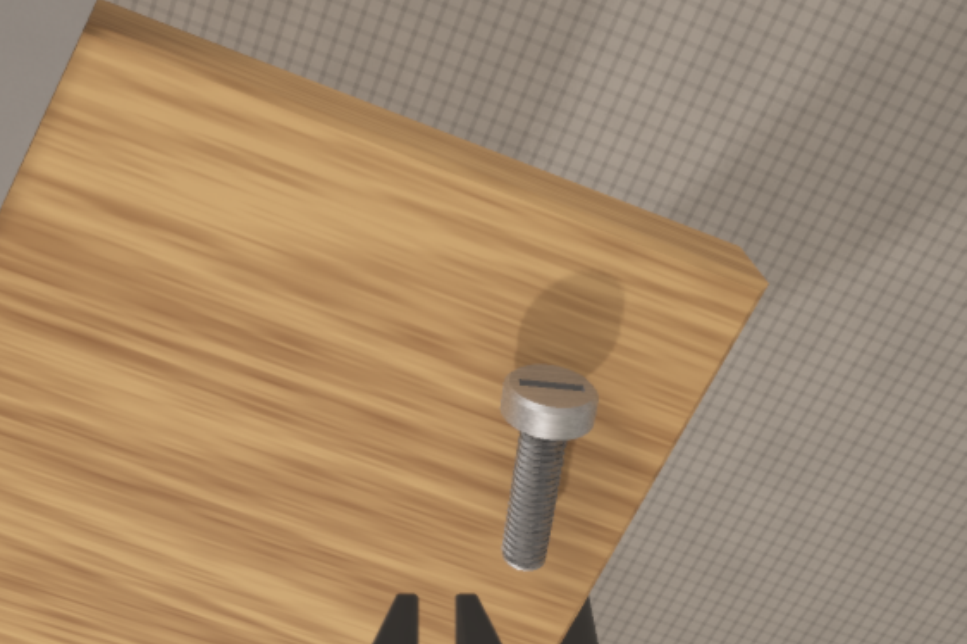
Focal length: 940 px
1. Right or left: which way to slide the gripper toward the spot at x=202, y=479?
Left
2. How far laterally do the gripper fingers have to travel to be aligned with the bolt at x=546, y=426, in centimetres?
Right 2.5 cm
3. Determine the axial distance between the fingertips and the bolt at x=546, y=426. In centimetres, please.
6.5 cm
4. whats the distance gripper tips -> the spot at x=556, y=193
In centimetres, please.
10.8 cm
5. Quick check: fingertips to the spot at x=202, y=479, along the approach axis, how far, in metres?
0.089 m
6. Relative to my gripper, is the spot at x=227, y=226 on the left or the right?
Left
